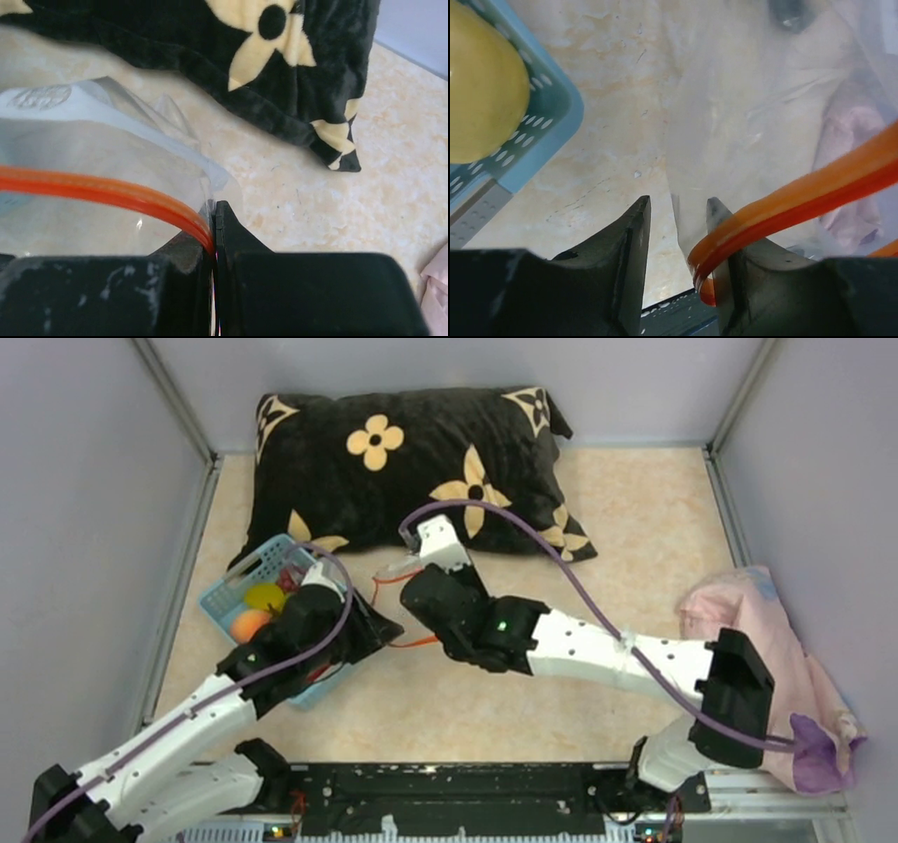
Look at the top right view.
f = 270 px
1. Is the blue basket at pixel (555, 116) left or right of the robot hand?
left
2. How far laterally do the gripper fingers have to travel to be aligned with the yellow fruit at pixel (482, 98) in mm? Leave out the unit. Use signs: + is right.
-85
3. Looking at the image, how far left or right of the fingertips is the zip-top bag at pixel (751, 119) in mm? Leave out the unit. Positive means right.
108
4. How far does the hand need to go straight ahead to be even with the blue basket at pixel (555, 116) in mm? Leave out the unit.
45
